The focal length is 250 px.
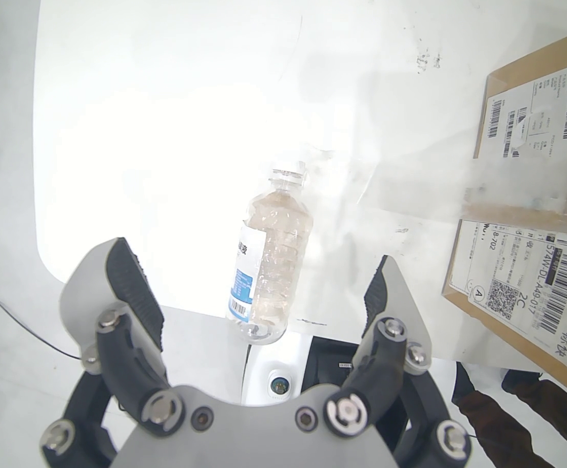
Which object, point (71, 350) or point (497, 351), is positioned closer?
point (497, 351)

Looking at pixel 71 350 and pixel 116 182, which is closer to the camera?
pixel 116 182

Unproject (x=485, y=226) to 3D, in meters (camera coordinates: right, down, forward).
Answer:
(0.193, -0.008, 0.247)

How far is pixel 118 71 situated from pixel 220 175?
0.499 ft

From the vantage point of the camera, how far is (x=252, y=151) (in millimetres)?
259

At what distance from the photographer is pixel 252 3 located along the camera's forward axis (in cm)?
23.0

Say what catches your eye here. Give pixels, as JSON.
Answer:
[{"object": "water bottle", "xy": [274, 214]}]

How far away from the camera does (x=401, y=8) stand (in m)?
0.235

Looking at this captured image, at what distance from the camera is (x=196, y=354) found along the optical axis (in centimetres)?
97.5

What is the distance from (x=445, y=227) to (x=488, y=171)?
66 millimetres

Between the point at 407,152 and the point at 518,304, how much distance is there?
16.6cm

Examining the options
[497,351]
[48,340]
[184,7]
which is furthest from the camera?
[48,340]

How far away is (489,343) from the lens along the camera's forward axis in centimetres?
31.0

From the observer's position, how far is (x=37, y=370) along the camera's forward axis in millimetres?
967

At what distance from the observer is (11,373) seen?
0.962 meters

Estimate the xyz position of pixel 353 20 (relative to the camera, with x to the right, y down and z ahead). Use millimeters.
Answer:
(66, -202, 237)

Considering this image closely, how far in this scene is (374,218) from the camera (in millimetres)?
276

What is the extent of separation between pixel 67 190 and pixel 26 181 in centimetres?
95.2
